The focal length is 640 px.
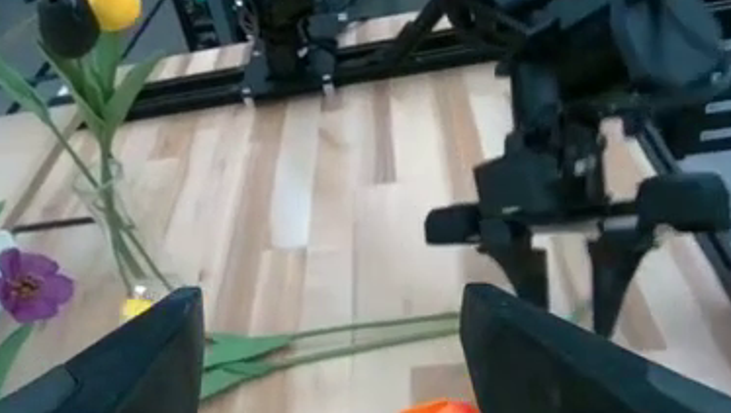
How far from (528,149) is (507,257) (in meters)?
0.079

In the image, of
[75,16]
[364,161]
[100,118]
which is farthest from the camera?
[364,161]

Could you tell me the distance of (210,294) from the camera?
0.571 metres

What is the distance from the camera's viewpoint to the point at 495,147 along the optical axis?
670 mm

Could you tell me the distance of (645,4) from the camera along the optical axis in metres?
0.375

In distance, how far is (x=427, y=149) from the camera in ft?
2.259

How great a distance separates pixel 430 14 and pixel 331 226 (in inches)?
12.35

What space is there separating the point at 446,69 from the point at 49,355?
0.561 m

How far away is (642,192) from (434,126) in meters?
0.343

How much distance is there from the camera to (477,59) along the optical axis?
80.4cm

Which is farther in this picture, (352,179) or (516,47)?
(352,179)

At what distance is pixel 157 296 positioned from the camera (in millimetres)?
568

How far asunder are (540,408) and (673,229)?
0.360 meters

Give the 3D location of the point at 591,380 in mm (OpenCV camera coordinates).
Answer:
(25, 19, 74)

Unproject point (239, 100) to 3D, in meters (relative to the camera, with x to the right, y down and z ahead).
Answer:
(-0.170, -0.141, 0.832)

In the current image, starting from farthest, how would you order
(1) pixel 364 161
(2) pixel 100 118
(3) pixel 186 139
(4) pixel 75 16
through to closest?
1. (3) pixel 186 139
2. (1) pixel 364 161
3. (2) pixel 100 118
4. (4) pixel 75 16

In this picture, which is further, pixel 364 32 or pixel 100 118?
pixel 364 32

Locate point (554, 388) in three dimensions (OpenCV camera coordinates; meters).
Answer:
(0.023, 0.022, 0.081)

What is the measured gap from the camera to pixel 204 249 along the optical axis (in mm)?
619

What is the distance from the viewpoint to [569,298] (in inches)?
20.16

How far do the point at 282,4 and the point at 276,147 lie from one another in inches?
6.94

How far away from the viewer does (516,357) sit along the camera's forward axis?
0.090 metres
